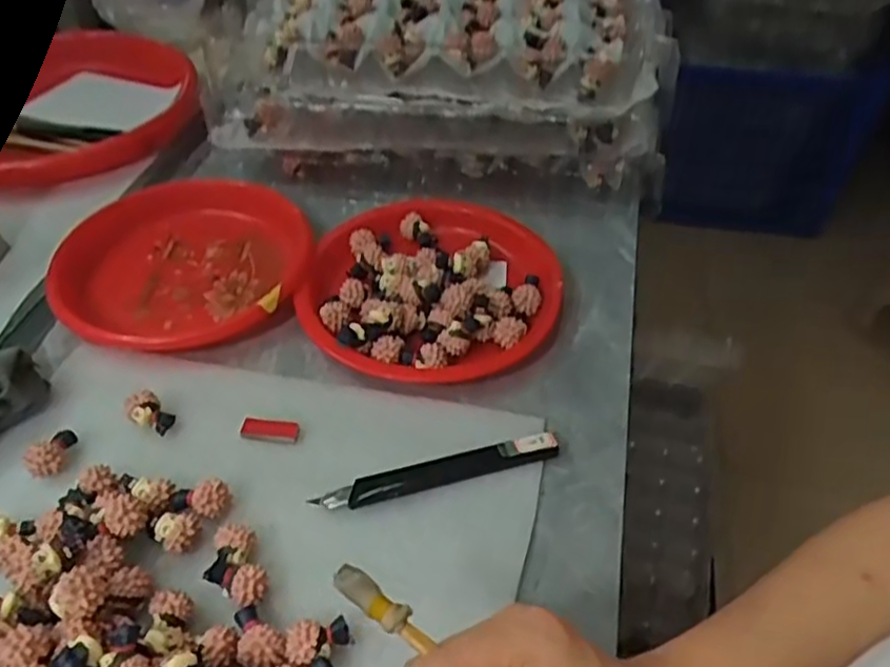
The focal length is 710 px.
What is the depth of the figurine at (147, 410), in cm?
41.9
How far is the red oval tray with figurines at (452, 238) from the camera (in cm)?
49.3
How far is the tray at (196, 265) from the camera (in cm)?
51.4
